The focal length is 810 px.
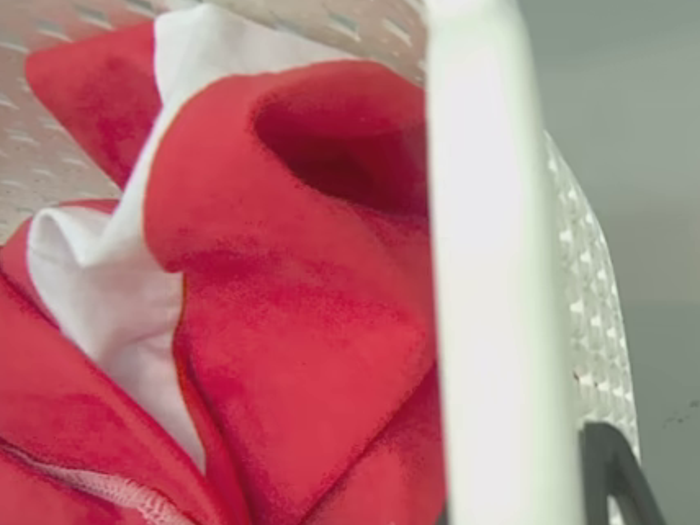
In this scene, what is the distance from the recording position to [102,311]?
0.180 meters

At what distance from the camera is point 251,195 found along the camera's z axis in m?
0.159

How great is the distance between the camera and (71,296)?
0.181 m

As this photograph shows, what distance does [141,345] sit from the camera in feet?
0.591

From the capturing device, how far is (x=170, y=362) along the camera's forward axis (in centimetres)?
17.7

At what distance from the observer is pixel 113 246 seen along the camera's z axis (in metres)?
0.176

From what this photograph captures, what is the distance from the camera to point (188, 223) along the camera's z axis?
0.166 m
